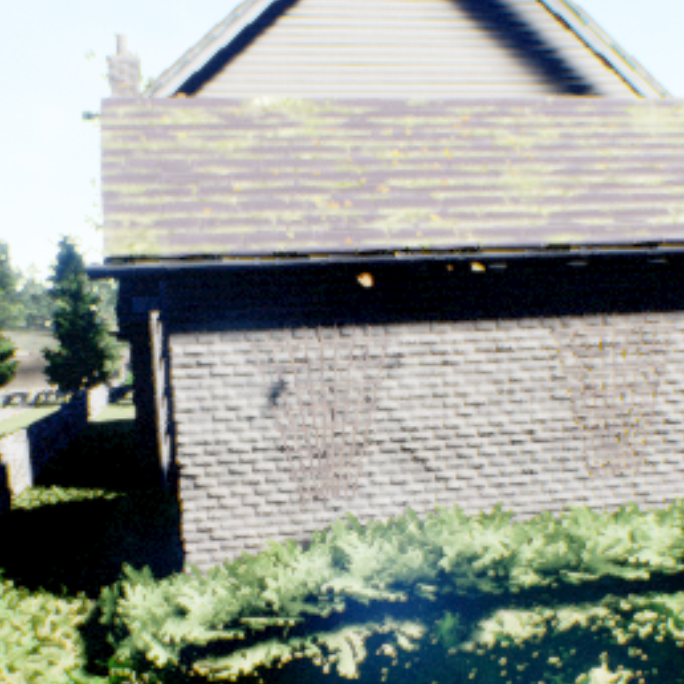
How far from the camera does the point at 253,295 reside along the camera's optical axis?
29.7ft

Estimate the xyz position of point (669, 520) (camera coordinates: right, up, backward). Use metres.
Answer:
(3.60, -2.01, -9.34)

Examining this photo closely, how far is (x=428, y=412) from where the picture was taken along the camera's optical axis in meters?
9.45

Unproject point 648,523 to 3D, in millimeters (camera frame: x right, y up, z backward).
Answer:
(3342, -2022, -9269)

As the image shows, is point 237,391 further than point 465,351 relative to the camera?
No

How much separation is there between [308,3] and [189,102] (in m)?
6.50

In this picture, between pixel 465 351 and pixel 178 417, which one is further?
pixel 465 351

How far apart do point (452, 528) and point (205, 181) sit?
187 inches

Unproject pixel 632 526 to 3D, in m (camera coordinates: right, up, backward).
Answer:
(3.19, -2.07, -9.33)

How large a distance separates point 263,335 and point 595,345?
380cm

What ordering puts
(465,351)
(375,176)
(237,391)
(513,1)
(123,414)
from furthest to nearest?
(123,414) > (513,1) > (375,176) > (465,351) > (237,391)

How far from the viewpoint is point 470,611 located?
28.9ft

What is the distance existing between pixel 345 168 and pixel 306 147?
67 cm

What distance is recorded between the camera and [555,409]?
9.79m

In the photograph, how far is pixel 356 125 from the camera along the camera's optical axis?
1144cm

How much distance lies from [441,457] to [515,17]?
1153cm

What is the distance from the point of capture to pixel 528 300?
9752 millimetres

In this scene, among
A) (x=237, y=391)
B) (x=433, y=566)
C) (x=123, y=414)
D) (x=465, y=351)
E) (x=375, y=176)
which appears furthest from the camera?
(x=123, y=414)

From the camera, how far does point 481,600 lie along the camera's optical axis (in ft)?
28.4

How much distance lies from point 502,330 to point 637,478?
243 centimetres

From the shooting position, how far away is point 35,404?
59.4 metres

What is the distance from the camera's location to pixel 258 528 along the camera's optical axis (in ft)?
29.5
